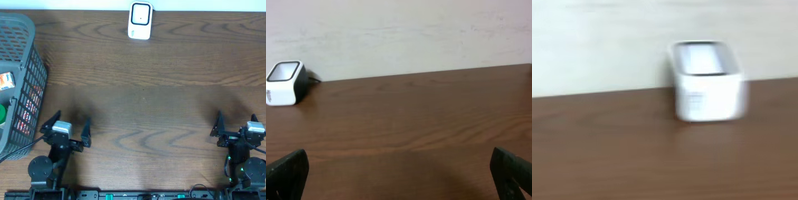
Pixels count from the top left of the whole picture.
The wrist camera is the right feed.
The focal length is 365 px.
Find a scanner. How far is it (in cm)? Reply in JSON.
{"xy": [705, 96], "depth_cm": 51.0}
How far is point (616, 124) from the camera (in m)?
0.515
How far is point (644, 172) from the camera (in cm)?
42.0
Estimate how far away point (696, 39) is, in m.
0.605
